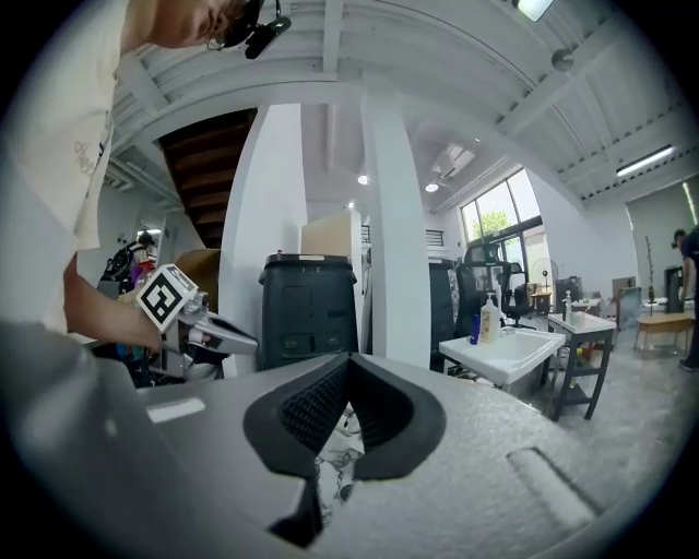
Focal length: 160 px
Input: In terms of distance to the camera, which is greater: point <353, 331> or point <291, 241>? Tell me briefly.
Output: Point <291, 241>, I'd say.
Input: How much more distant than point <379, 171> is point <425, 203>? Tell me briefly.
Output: 493.5 centimeters, approximately.
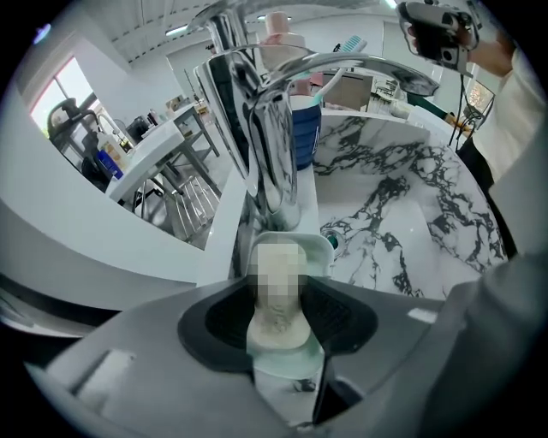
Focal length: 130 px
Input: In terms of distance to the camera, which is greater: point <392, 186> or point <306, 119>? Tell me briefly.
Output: Point <392, 186>, I'd say.
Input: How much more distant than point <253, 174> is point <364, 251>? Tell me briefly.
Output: 14.2 centimeters, approximately.
